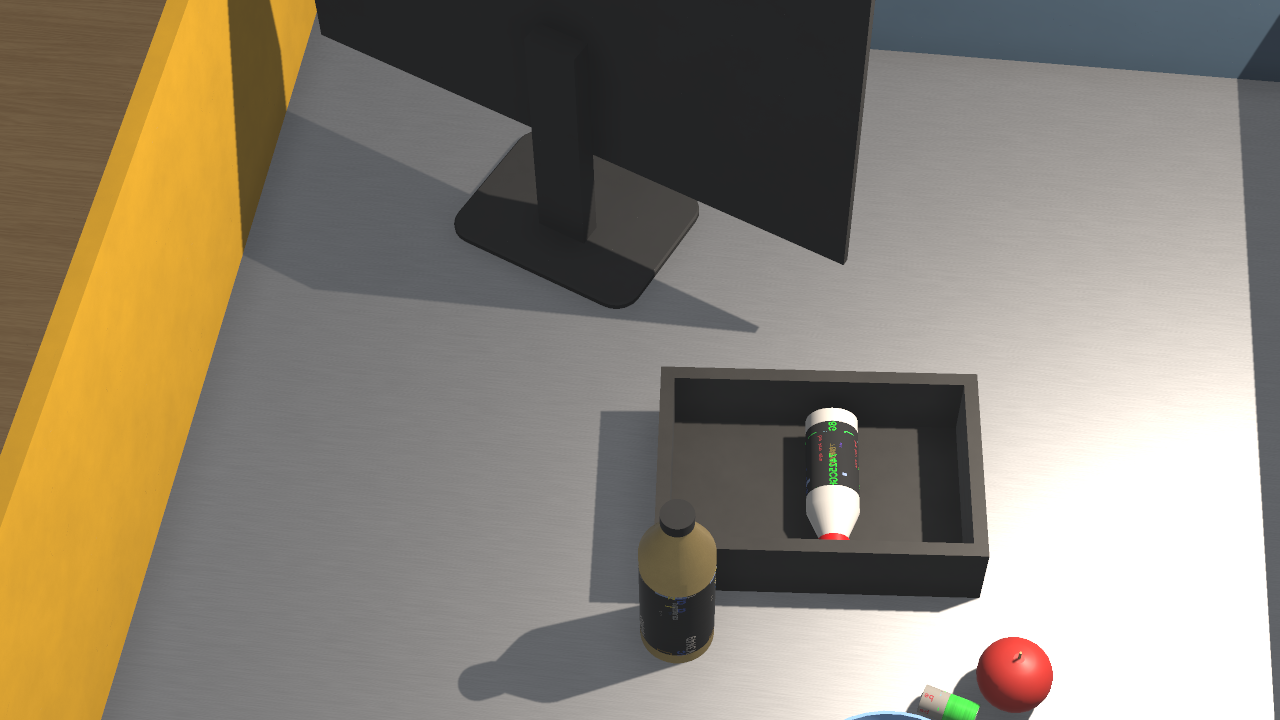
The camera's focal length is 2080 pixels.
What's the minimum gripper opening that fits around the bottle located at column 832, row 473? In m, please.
0.05
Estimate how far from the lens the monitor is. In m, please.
1.98
